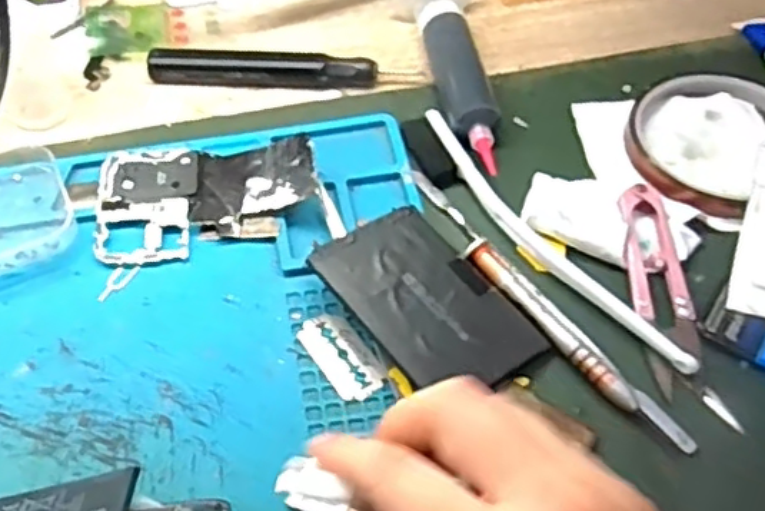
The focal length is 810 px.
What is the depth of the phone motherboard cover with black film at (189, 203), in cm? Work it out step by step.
Opposite edges: (95, 214), (318, 190)
Physical size parallel to the image plane ≈ 10.8 cm
Size in pixels = sqrt((318 - 95)^2 + (214 - 190)^2) = 224 px
Depth = focal length * physical size / size in pixels = 810 * 10.8 / 224 = 39.1 cm
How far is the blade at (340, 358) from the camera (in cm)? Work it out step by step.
Opposite edges: (310, 318), (372, 398)
Physical size parallel to the image plane ≈ 4.2 cm
Size in pixels = sqrt((372 - 310)^2 + (398 - 318)^2) = 101 px
Depth = focal length * physical size / size in pixels = 810 * 4.2 / 101 = 33.7 cm
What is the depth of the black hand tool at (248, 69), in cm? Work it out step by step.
Opposite edges: (146, 67), (378, 73)
Physical size parallel to the image plane ≈ 12.7 cm
Size in pixels = sqrt((378 - 146)^2 + (73 - 67)^2) = 232 px
Depth = focal length * physical size / size in pixels = 810 * 12.7 / 232 = 44.3 cm
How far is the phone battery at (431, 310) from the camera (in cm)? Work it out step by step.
Opposite edges: (360, 226), (497, 387)
Physical size parallel to the image plane ≈ 8.9 cm
Size in pixels = sqrt((497 - 360)^2 + (387 - 226)^2) = 211 px
Depth = focal length * physical size / size in pixels = 810 * 8.9 / 211 = 34.2 cm
